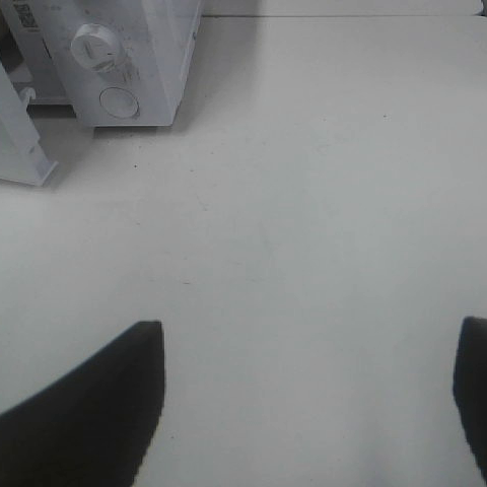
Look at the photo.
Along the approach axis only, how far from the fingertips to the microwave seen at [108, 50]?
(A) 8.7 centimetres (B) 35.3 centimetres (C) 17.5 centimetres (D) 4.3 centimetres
B
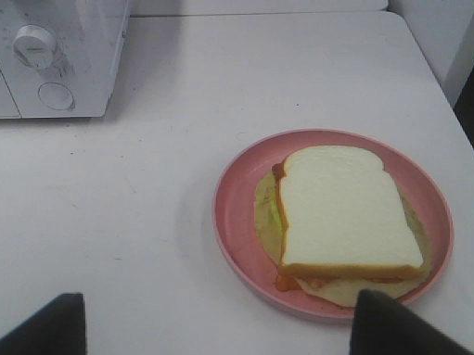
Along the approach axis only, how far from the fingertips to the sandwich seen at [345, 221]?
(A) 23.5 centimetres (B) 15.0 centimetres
A
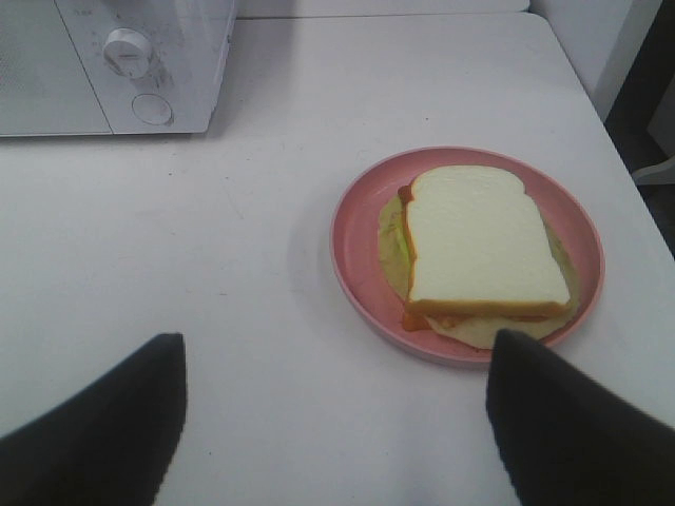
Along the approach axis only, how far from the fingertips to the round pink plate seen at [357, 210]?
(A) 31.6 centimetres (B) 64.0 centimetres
A
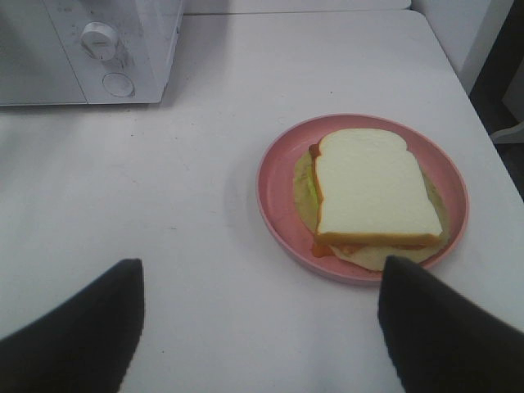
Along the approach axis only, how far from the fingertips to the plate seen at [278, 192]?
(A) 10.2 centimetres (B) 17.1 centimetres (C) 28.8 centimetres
C
